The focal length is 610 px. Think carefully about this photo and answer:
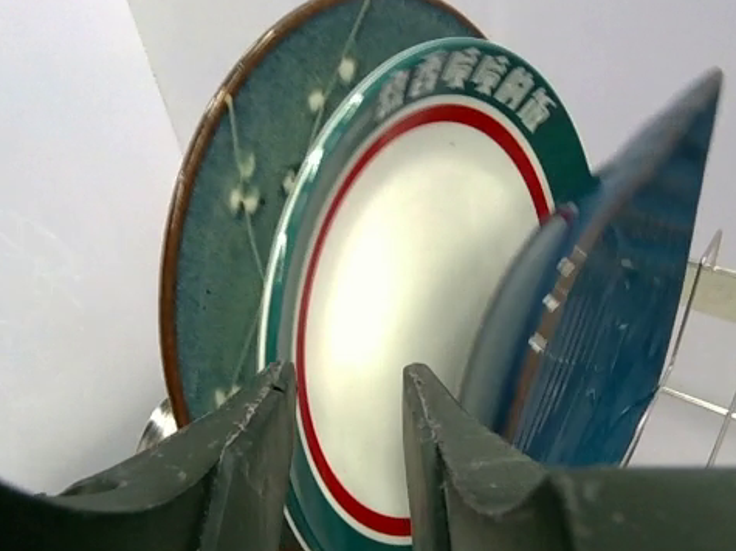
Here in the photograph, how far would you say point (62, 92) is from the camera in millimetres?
572

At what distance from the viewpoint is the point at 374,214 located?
0.198m

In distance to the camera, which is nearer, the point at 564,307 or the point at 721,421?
the point at 564,307

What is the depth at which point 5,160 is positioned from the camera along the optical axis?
0.547m

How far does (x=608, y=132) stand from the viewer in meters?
0.403

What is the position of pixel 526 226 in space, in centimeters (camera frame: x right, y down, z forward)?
(6.7, -2.1, 26.0)

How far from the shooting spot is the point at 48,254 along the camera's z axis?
1.972 feet

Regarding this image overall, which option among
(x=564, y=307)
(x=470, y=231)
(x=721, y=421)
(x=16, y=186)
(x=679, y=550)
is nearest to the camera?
(x=679, y=550)

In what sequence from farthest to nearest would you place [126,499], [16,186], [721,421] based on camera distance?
[16,186] > [721,421] > [126,499]

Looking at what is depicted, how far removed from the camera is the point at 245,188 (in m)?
0.180

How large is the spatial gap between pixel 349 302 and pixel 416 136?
0.061m

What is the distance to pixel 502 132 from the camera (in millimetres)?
240

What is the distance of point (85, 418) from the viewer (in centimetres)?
68.6

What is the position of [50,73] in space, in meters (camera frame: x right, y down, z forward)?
(-0.289, -0.184, 0.559)

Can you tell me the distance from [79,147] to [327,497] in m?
0.534

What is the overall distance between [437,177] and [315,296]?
73mm

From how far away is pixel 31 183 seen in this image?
1.874 ft

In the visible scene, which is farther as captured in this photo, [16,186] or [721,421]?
[16,186]

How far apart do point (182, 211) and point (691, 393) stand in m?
0.463

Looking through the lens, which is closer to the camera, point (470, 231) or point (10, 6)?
point (470, 231)

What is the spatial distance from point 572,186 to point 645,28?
150 millimetres

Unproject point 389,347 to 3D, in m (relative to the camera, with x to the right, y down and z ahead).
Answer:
(0.007, 0.024, 0.201)

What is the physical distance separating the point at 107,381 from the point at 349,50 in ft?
1.996
